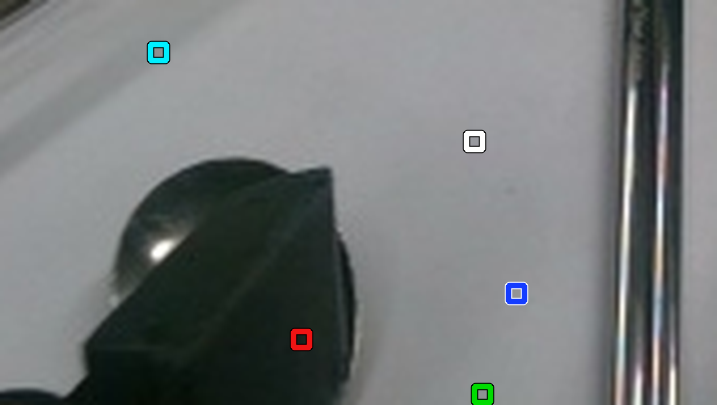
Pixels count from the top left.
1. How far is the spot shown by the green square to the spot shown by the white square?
It's about 5.3 cm.
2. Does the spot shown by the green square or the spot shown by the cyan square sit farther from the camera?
The spot shown by the cyan square is the more distant one.
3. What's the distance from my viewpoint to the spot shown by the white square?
About 17.9 cm.
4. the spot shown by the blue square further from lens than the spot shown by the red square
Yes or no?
yes
